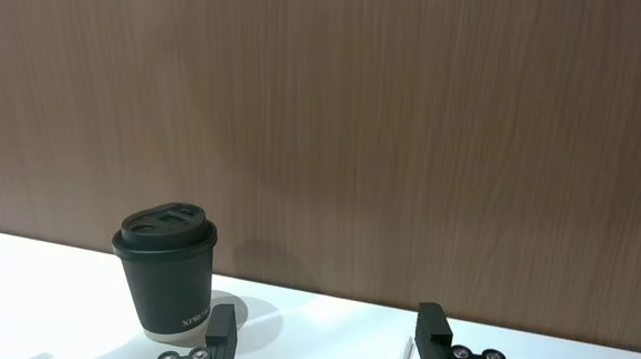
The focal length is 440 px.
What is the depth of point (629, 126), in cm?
32.7
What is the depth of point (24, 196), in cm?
57.6
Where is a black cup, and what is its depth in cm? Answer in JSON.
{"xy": [164, 243], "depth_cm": 35.0}
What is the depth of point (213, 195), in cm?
47.5
